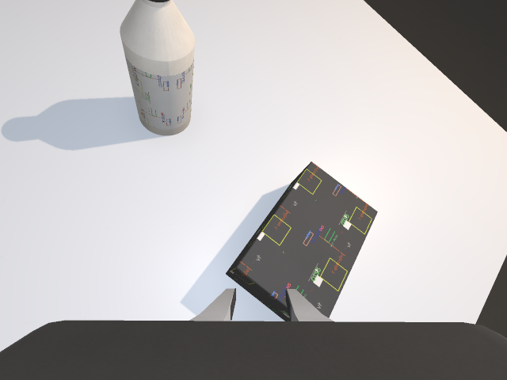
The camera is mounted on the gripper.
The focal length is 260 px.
What is the remaining forward travel for the fingers to reach the bottle? Measure in millimeters. Roughly is fine. Answer: Around 85 mm
What is the remaining forward travel for the fingers to reach the box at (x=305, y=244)? Measure in millimeters. Roughly is fine. Answer: Around 110 mm
What is the remaining forward travel for the fingers to reach the surface at (x=18, y=278)? Measure in millimeters. Roughly is fine. Answer: Around 85 mm
What is the remaining forward travel for the fingers to reach the surface at (x=326, y=236)? Measure in millimeters. Roughly is fine. Answer: Around 121 mm
What is the remaining forward travel for the fingers to reach the surface at (x=230, y=275)? Measure in millimeters. Roughly is fine. Answer: Around 127 mm
Lining up with the box — what's the left/right and up/down move for the gripper? Measure in millimeters. Roughly is fine. Answer: 47 mm right / 6 mm up
